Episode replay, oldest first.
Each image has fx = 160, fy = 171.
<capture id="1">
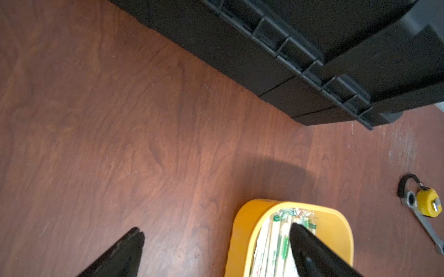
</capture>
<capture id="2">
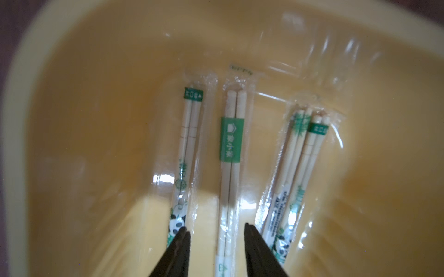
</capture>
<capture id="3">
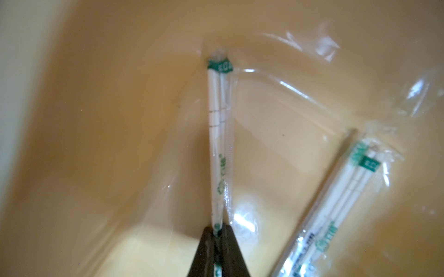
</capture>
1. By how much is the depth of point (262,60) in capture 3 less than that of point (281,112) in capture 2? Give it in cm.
2.8 cm.
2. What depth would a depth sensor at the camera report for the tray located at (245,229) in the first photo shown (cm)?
About 18.7 cm.
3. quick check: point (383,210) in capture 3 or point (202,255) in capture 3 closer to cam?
Point (202,255) in capture 3.
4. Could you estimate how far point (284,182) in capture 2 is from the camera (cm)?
About 11.0 cm.
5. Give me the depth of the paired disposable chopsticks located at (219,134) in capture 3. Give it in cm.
About 8.0 cm.
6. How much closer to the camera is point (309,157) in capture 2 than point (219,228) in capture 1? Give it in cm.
11.0 cm.
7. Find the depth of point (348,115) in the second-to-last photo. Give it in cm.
About 9.8 cm.
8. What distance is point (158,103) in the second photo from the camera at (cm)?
About 9.6 cm.
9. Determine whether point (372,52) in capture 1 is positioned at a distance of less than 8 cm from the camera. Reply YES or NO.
NO.
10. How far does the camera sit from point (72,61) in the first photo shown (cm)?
About 17.1 cm.
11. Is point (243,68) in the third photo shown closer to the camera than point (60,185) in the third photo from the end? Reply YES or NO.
YES.
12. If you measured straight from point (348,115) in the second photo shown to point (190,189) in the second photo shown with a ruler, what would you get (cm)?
About 11.3 cm.
